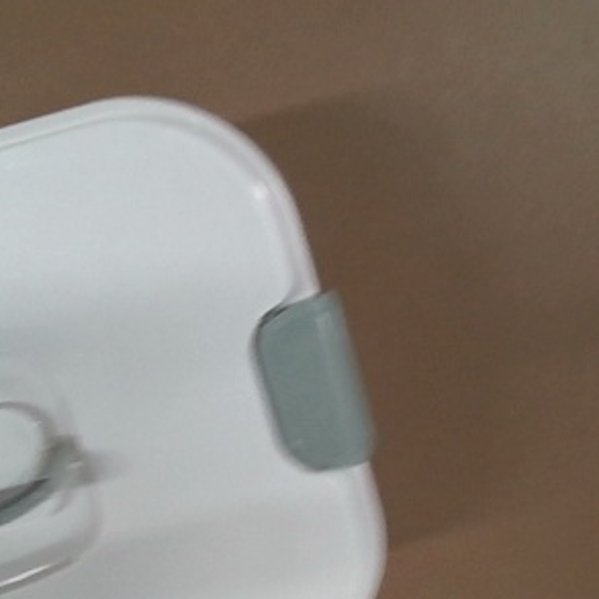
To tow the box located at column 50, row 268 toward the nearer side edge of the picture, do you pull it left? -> yes
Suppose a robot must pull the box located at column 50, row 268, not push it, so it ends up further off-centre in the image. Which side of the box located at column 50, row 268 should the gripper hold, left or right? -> left
